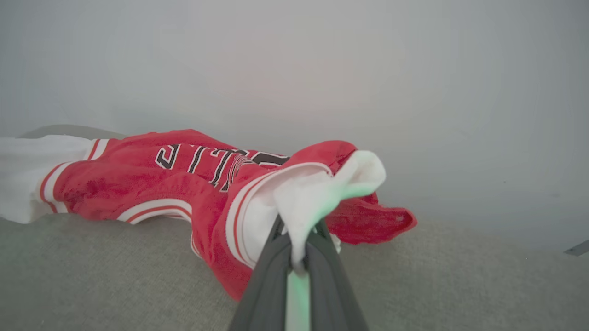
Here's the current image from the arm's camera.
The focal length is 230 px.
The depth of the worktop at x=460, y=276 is 21 centimeters.
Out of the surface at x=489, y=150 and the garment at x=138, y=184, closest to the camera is the garment at x=138, y=184.
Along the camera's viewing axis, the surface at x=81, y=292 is 21 centimeters out.
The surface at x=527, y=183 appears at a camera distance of 31 centimeters.
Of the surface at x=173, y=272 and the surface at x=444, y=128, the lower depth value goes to the surface at x=173, y=272.
